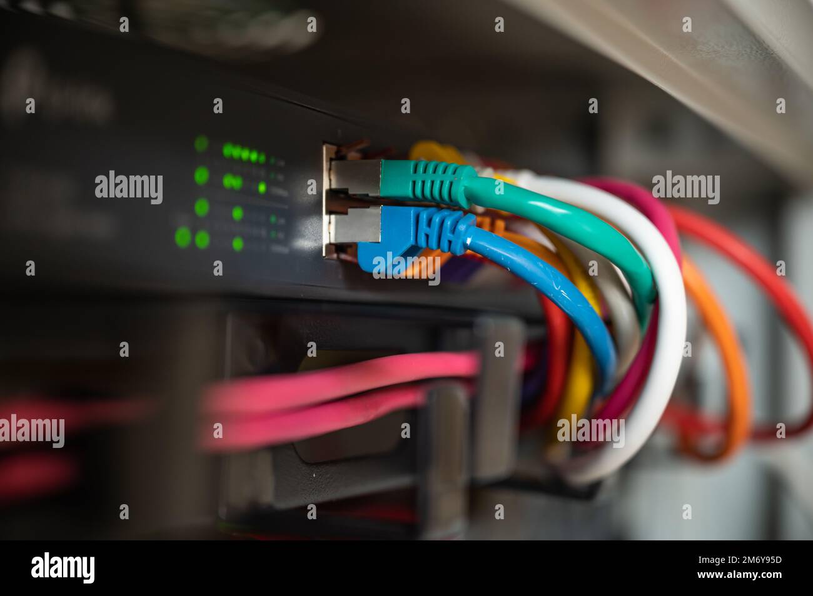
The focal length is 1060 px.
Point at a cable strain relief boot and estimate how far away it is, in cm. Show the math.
Location: (426, 181)
Edge pixels: (381, 177), (476, 177)
Span in pixels = 476 - 381 = 95 px
Real span ≈ 2.4 cm
Depth = focal length · real span / span in pixels = 1060 · 2.4 / 95 = 26.8 cm
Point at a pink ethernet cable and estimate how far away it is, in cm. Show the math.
Location: (333, 381)
Edge pixels: (203, 403), (479, 359)
Span in pixels = √((479 - 203)² + (403 - 359)²) = 279 px
Real span ≈ 7.2 cm
Depth = focal length · real span / span in pixels = 1060 · 7.2 / 279 = 27.4 cm
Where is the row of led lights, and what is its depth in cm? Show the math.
Location: (204, 235)
Edge pixels: (175, 232), (276, 222)
Span in pixels = √((276 - 175)² + (232 - 222)²) = 101 px
Real span ≈ 2.4 cm
Depth = focal length · real span / span in pixels = 1060 · 2.4 / 101 = 25.2 cm
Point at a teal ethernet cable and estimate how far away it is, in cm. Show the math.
Location: (501, 199)
Edge pixels: (333, 162), (650, 270)
Span in pixels = √((650 - 333)² + (270 - 162)²) = 335 px
Real span ≈ 8.6 cm
Depth = focal length · real span / span in pixels = 1060 · 8.6 / 335 = 27.2 cm
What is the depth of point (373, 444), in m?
0.312
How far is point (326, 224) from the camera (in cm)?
27.5
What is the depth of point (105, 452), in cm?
26.9
